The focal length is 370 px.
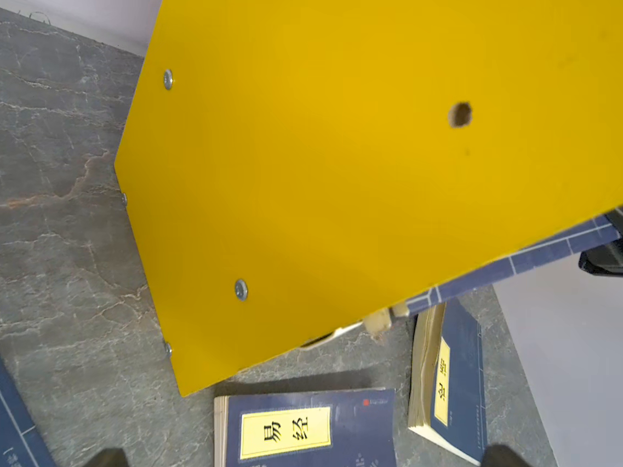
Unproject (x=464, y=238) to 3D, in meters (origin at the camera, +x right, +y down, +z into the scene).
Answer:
(0.043, 0.002, 0.106)

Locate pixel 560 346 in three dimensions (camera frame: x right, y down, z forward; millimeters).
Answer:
(384, 166, 577)

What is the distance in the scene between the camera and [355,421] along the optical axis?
349mm

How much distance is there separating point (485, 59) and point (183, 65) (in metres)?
0.170

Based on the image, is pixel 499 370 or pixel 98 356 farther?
pixel 499 370

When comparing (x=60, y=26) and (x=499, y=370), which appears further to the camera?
(x=499, y=370)

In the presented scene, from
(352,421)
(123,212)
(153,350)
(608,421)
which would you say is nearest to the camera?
(153,350)

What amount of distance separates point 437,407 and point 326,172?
36.5 cm

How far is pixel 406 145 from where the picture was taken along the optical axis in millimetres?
116

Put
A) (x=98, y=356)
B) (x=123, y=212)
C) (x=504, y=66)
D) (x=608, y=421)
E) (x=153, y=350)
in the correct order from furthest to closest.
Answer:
1. (x=608, y=421)
2. (x=123, y=212)
3. (x=153, y=350)
4. (x=98, y=356)
5. (x=504, y=66)

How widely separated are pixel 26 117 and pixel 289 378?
313 mm

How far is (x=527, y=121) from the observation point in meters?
0.092

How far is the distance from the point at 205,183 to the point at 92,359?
0.158 meters

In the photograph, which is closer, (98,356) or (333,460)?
(98,356)

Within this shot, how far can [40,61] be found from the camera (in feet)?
1.093

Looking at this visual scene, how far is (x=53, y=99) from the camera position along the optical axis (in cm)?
32.5

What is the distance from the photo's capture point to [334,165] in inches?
5.40

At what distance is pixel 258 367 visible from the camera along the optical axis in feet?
1.092

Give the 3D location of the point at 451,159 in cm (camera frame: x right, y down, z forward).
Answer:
(3.9, -1.9, 10.6)

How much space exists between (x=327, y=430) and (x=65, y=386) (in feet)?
0.717

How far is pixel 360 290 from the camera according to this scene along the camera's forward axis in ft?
0.443

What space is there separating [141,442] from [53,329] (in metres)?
0.098

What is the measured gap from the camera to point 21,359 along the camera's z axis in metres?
0.233
